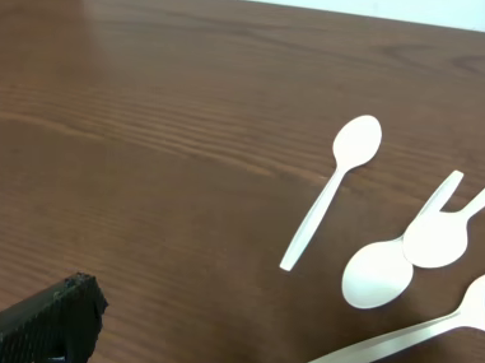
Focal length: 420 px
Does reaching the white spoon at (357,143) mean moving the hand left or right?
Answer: Right
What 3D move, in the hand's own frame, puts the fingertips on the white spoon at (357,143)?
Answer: 0.056 m to the right, 0.077 m down, 0.249 m forward
